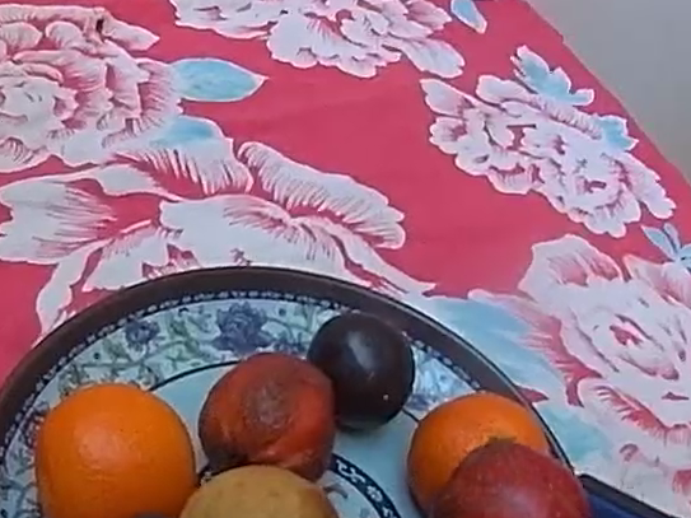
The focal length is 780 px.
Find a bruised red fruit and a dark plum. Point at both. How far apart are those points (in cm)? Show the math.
Bruised red fruit: pixel (266, 416), depth: about 16.1 cm
Dark plum: pixel (362, 365), depth: about 18.4 cm
Difference across the image: about 2.5 cm
Depth difference = 18.4 - 16.1 = 2.3 cm
Distance = sqrt(difference across the image^2 + depth difference^2) = sqrt(2.5^2 + 2.3^2) = 3.4 cm
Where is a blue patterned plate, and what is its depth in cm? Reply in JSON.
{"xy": [3, 490], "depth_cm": 15.7}
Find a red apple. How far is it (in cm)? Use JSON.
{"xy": [512, 505], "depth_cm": 14.0}
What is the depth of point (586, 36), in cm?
48.1
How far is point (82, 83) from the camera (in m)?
0.272
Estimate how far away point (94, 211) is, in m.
0.233
